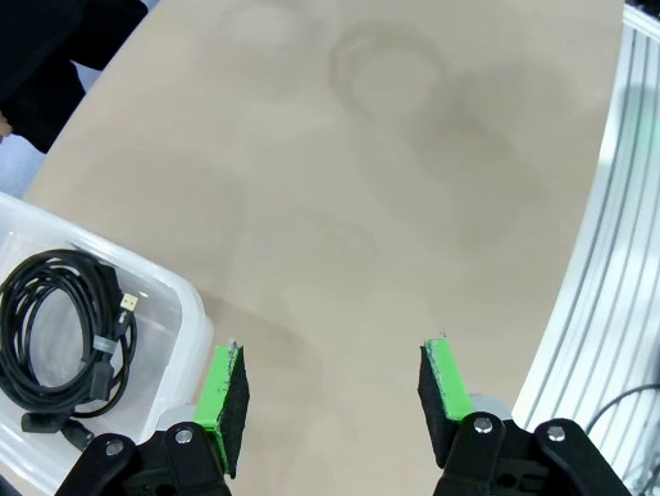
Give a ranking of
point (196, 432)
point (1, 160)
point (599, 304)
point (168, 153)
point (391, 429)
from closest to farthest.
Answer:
point (196, 432) → point (391, 429) → point (168, 153) → point (599, 304) → point (1, 160)

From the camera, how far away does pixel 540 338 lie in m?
0.41

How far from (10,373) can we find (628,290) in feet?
2.50

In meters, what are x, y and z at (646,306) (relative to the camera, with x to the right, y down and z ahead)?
(0.449, 0.083, 0.549)

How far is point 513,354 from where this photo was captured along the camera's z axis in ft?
1.34

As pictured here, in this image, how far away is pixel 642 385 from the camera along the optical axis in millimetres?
521

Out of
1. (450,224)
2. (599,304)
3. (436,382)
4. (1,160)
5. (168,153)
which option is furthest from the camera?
(1,160)

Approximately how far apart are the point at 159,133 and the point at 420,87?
299 millimetres

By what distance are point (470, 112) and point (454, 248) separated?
15.8cm

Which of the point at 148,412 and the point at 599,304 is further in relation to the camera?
the point at 599,304

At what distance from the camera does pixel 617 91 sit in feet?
2.10

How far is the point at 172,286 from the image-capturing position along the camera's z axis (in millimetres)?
330

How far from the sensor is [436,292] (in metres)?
0.43

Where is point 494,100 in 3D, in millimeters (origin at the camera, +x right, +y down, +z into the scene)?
(184, -165, 481)

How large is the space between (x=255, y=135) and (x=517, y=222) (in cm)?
28.8

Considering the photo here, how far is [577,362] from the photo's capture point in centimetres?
53.9

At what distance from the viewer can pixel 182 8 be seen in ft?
1.80

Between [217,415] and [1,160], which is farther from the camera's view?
[1,160]

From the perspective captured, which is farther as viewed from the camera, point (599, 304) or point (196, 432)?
point (599, 304)

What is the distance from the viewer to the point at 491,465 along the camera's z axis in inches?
3.43

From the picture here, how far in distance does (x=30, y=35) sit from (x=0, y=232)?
0.39 m

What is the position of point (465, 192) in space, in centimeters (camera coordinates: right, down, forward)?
(13.7, -5.6, 45.4)

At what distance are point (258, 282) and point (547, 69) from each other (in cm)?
41.7
